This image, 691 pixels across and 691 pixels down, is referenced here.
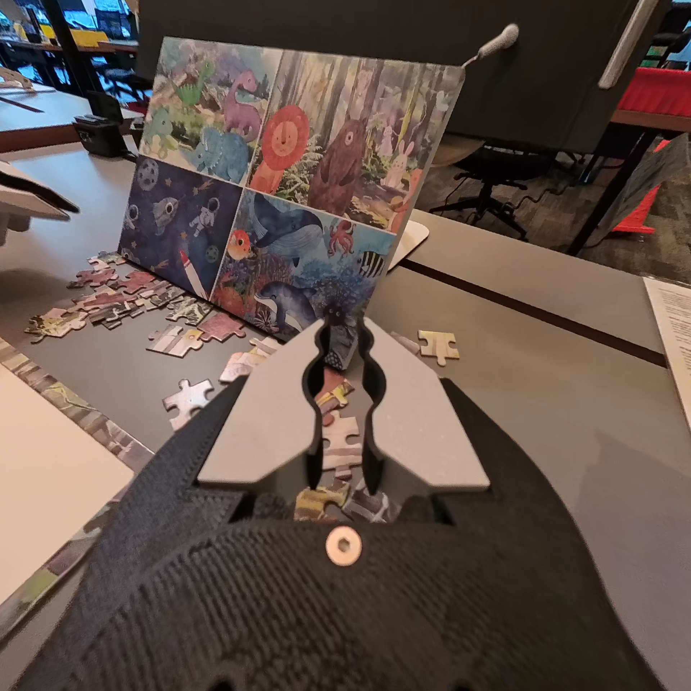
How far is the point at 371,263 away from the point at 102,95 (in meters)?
0.721

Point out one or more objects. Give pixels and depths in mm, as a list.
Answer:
- white puzzle board (48,448): 184 mm
- printed sheet (673,336): 290 mm

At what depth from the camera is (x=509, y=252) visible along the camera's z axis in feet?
1.310

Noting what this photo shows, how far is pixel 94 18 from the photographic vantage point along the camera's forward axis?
365.7 cm

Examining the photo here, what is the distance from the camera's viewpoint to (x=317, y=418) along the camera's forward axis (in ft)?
0.260

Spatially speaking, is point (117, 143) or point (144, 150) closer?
point (144, 150)

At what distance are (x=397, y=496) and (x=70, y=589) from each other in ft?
0.581

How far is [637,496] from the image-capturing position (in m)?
0.183

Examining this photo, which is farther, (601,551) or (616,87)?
(616,87)

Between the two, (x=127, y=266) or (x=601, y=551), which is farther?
(x=127, y=266)

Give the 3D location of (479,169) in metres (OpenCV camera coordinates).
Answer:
(0.824, -1.083, 1.786)

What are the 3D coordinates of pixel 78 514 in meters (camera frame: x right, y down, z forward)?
(-0.147, 0.093, 0.160)

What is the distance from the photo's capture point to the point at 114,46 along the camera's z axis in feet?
7.313

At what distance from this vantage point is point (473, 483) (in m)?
0.064

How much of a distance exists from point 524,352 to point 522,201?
2.815m

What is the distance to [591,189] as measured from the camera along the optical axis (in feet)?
9.462

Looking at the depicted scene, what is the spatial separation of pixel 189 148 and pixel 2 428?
27.5cm

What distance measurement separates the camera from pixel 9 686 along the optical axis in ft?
0.386
